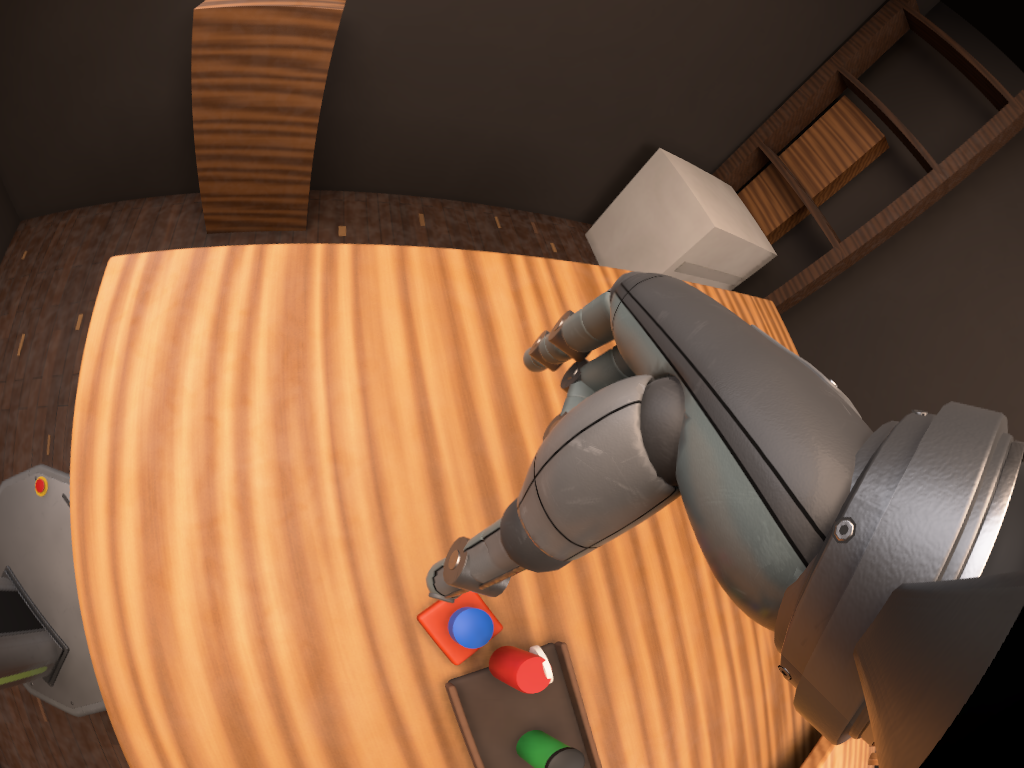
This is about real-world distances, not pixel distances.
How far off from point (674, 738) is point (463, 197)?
6.408ft

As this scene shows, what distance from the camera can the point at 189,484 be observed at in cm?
26.6

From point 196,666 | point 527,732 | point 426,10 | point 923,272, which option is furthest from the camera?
point 923,272

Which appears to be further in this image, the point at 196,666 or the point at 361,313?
the point at 361,313

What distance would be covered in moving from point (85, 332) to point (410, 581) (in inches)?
56.30

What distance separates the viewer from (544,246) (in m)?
1.84

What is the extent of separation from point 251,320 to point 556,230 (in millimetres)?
1821

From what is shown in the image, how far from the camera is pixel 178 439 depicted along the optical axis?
0.901 ft

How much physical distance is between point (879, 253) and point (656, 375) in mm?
2289

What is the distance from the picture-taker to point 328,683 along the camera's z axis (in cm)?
24.9

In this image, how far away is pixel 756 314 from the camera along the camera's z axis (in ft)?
2.88

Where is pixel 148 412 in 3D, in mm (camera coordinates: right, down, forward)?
(-341, 27, 267)

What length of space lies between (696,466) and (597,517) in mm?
31

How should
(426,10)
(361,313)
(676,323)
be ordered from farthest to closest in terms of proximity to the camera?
(426,10)
(361,313)
(676,323)

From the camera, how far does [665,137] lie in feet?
5.17

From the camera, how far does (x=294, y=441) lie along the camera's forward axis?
12.93 inches

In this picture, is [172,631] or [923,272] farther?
[923,272]

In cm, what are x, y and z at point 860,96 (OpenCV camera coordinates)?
(169.2, -139.6, 104.6)

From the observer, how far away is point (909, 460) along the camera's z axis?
0.123 feet

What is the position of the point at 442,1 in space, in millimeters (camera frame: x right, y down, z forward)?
(-216, -1187, 829)

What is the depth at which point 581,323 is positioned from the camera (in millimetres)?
168

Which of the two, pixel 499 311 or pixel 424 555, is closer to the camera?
pixel 424 555

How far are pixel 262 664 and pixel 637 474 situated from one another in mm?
351
